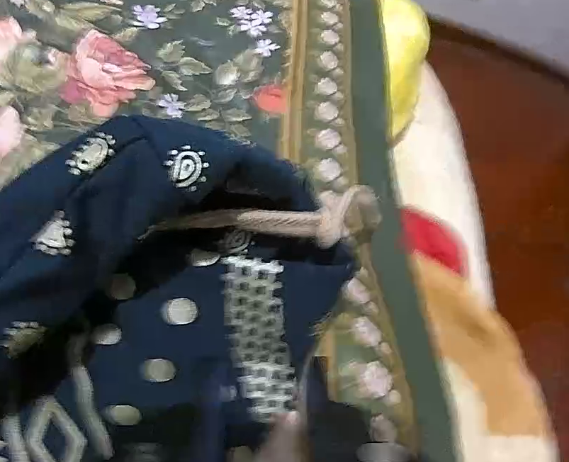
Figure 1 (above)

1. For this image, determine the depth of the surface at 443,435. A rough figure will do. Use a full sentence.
The camera is separated from the surface at 443,435 by 13 cm.
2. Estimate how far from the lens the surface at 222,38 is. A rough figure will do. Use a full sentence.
The camera sees the surface at 222,38 at a depth of 23 cm.
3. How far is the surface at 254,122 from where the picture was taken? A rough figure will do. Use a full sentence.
From where the picture was taken, the surface at 254,122 is about 21 cm away.
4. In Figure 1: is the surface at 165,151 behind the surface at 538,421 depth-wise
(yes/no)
no
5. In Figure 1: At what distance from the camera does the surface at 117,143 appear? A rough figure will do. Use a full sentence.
The surface at 117,143 is at a depth of 10 cm.
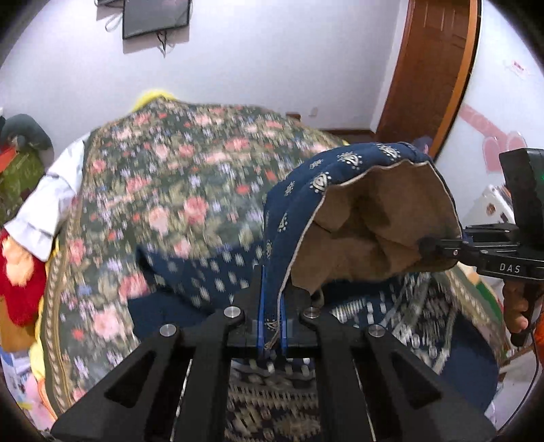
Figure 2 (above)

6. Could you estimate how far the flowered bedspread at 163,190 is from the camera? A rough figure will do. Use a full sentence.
Looking through the camera, the flowered bedspread at 163,190 is about 37 cm away.
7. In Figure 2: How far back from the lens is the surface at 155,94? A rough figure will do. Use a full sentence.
In camera coordinates, the surface at 155,94 has a depth of 101 cm.
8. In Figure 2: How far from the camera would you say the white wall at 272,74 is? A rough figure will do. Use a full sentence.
The white wall at 272,74 sits 125 cm from the camera.
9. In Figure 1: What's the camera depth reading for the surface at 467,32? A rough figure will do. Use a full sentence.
Measured from the camera, the surface at 467,32 is 143 cm away.
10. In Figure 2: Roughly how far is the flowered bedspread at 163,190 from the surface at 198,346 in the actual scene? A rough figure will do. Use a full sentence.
The flowered bedspread at 163,190 and the surface at 198,346 sit about 37 cm from each other.
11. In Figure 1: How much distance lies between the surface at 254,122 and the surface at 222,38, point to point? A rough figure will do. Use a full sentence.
The direct distance between the surface at 254,122 and the surface at 222,38 works out to 6 cm.
